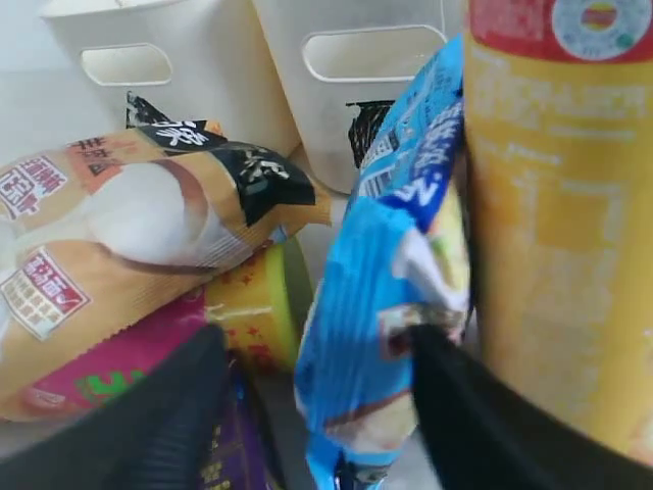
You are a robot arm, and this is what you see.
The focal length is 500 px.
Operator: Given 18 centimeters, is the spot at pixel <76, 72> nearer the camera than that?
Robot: No.
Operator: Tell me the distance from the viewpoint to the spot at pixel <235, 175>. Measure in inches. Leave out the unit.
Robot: 7.9
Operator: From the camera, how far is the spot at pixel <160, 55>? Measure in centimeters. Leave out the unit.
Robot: 34.1
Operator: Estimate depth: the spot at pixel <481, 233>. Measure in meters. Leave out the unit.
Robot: 0.133
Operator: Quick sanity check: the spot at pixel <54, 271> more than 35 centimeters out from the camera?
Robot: No.
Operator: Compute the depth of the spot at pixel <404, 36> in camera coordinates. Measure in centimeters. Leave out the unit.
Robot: 25.8
